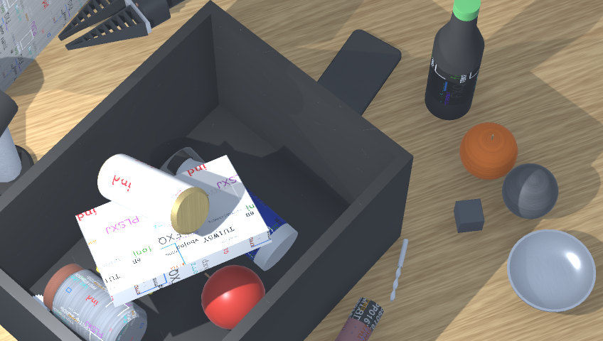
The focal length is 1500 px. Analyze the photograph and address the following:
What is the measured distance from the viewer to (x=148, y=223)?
1.647 m

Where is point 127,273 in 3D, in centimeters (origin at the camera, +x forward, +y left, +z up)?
(160.3, 18.5, -11.0)

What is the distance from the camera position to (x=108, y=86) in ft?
6.276

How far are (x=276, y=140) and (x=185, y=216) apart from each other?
0.970 feet

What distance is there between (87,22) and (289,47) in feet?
0.886

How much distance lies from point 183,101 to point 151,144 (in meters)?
0.064

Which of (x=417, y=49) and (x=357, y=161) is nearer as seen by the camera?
(x=357, y=161)

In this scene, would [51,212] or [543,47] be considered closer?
[51,212]

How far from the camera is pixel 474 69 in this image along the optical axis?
1.792 metres

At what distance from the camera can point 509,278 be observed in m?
1.773

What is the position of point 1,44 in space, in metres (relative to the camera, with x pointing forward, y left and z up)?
(1.831, 0.365, 0.154)

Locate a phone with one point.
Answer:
(360,69)

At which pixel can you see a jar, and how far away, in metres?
(92, 307), 1.674 metres

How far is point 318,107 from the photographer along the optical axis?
1.679 m

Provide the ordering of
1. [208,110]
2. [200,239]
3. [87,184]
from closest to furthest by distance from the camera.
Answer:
[200,239] → [87,184] → [208,110]

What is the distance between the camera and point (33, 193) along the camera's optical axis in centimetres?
163.2

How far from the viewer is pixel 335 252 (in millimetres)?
1621

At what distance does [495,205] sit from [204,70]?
392 mm

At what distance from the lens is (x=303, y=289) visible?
161.4cm
